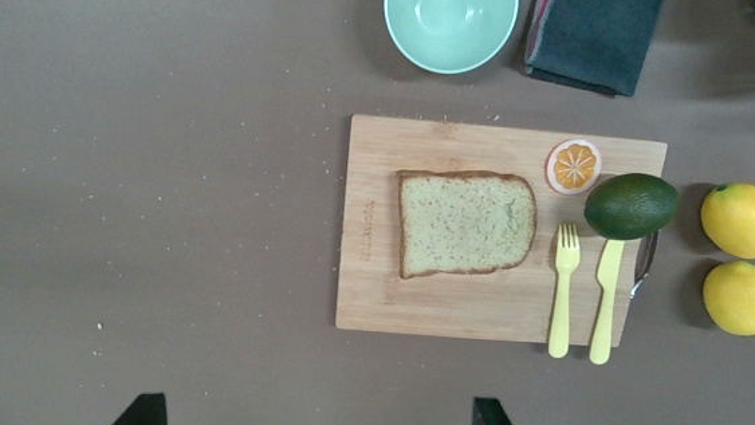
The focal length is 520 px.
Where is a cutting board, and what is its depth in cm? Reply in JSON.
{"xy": [506, 305], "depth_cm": 58.0}
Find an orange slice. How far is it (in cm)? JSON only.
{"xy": [574, 165], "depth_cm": 53.3}
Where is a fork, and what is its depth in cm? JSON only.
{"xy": [567, 255], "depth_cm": 55.2}
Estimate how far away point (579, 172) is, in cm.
53.4
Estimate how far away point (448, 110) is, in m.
0.538
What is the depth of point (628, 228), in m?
0.498
